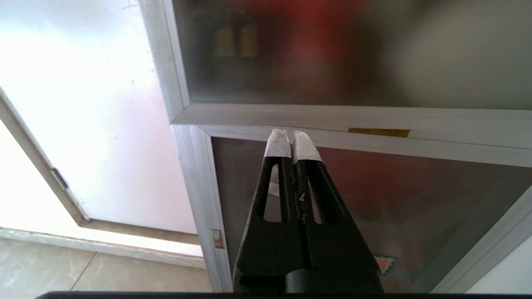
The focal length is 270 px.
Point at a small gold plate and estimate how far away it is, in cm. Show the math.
Position in the image: (379, 132)
Opposite edges: (347, 131), (409, 133)
Size in the image = √((409 − 347)² + (133 − 131)²) = 62 px
Physical size ≈ 8.9 cm
Depth = focal length × physical size / size in the image = 270 × 8.9 / 62 = 38.8 cm
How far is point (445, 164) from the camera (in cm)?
42.9
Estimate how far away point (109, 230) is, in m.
1.124
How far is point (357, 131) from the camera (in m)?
0.410
